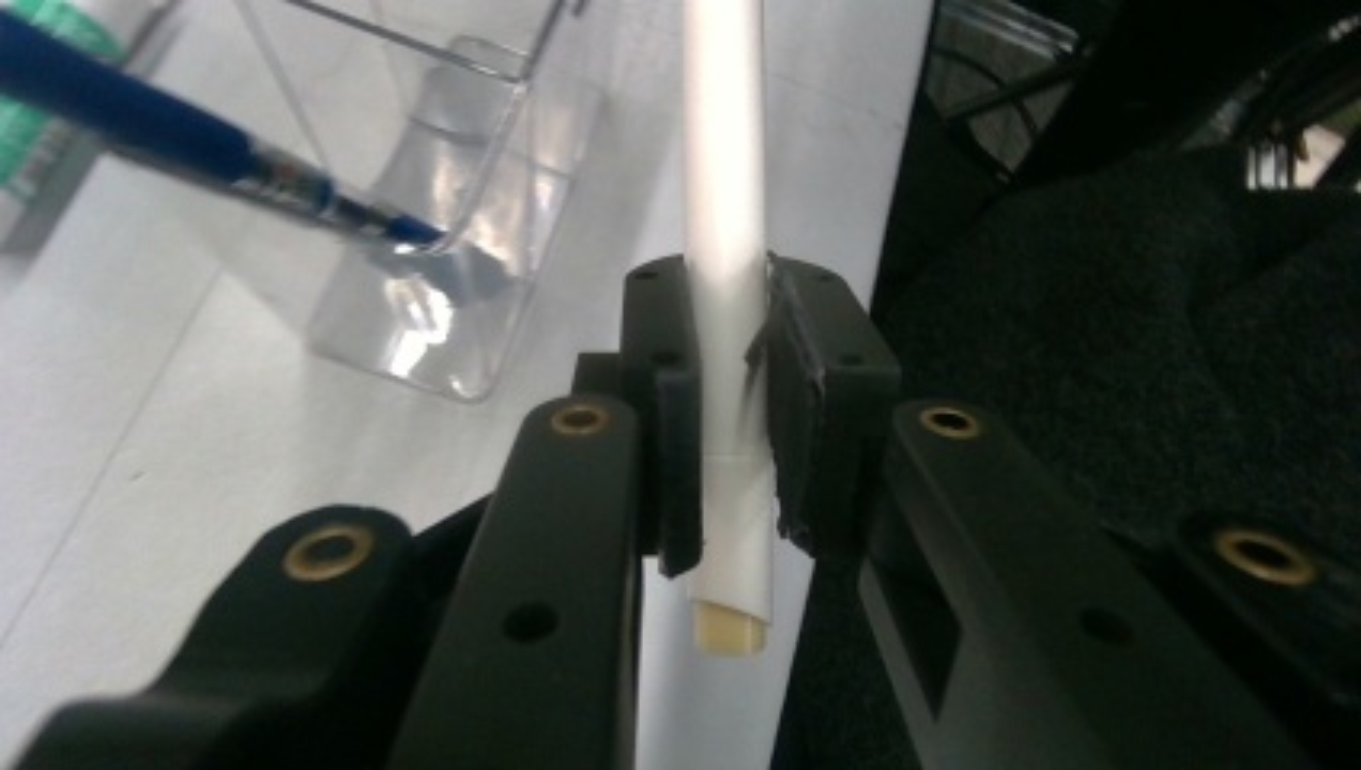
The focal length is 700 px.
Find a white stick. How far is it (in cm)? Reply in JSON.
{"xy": [723, 126], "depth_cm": 9.2}
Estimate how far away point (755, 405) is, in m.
0.098
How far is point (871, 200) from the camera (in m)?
0.258
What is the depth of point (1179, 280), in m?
0.260
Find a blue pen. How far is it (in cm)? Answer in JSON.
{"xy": [178, 136], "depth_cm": 11.3}
